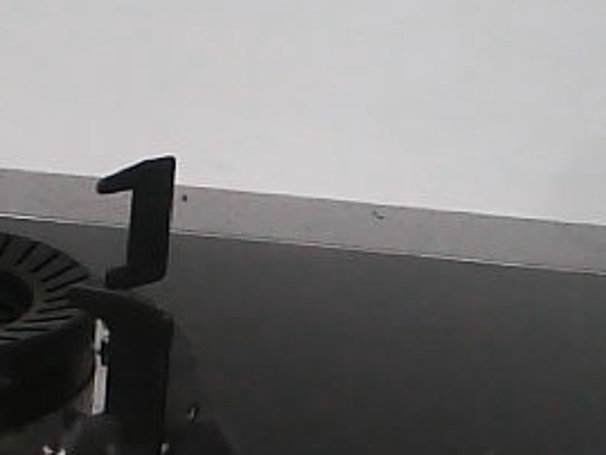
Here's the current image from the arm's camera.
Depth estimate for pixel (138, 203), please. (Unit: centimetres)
approximately 39.7 cm

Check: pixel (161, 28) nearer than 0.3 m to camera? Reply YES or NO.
NO

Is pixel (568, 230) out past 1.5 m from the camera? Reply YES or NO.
NO

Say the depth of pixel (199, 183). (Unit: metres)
approximately 0.608 m

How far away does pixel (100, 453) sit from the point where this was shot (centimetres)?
approximately 10.4 cm

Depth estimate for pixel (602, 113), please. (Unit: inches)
approximately 24.2 in

